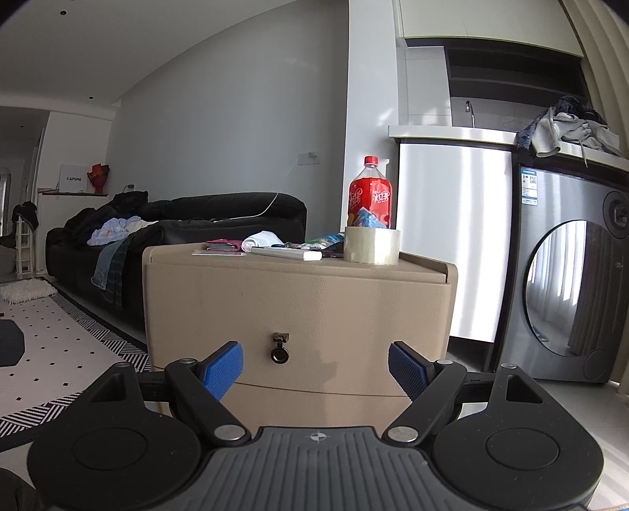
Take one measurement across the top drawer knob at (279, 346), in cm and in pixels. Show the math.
Actual size ≈ 3.9 cm
Endpoints: (279, 332), (279, 364)
Size in the image = 364 - 332 = 32 px
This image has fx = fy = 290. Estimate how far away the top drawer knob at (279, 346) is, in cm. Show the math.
Distance from the camera = focal length * actual size / size in the image = 290 * 3.9 / 32 = 35.3 cm
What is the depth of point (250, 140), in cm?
206.5
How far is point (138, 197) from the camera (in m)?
2.51
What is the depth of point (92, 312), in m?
1.32
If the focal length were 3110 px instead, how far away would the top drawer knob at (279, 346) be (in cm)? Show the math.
Distance from the camera = focal length * actual size / size in the image = 3110 * 3.9 / 32 = 379.0 cm
